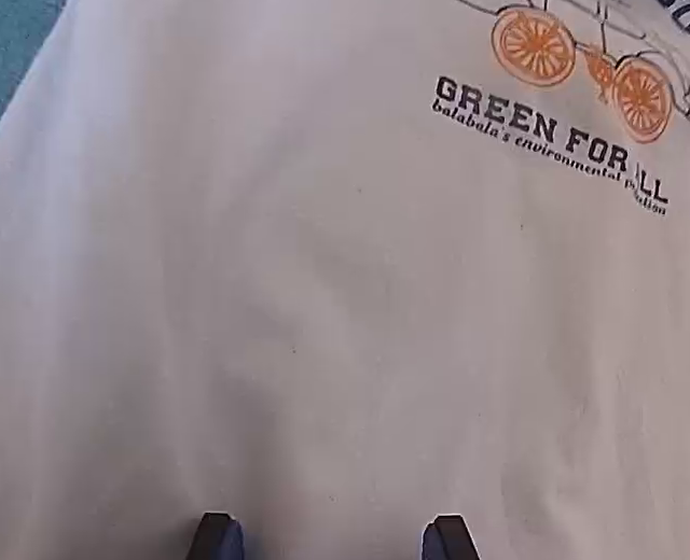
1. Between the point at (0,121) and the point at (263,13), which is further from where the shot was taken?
Of the point at (263,13) and the point at (0,121), the more distant from the viewpoint is the point at (263,13).
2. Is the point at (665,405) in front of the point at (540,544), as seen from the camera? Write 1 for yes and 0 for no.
0
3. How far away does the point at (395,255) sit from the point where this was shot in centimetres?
The distance between the lens and the point at (395,255) is 15.0 centimeters.
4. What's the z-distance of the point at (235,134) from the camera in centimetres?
Along the camera's viewing axis, the point at (235,134) is 14.3 centimeters out.
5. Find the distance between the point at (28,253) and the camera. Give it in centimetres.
The distance between the camera and the point at (28,253) comes out to 11.7 centimeters.
